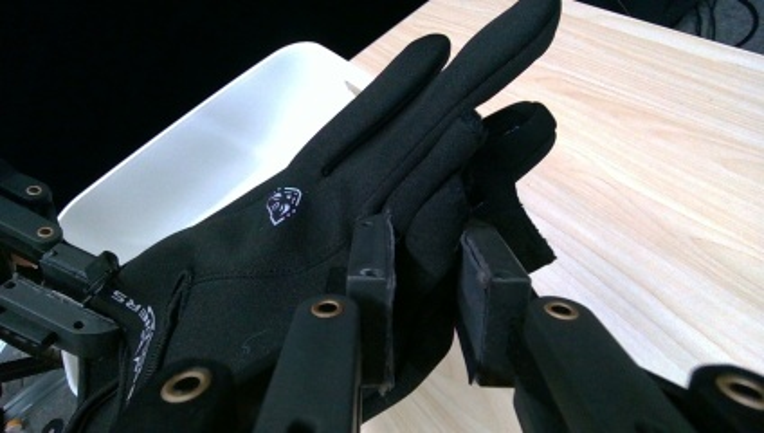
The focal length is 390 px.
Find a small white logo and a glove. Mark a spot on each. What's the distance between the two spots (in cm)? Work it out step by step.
Small white logo: pixel (281, 202), depth ≈ 12.0 cm
Glove: pixel (202, 298), depth ≈ 11.4 cm
Difference in the image plane ≈ 3.6 cm
Depth difference = 12.0 − 11.4 = 0.6 cm
Total distance = √(difference in the image plane² + depth difference²) = √(3.6² + 0.6²) = 3.6 cm
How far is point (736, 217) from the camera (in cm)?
26.5
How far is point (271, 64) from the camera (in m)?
0.361
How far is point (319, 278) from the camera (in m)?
0.103
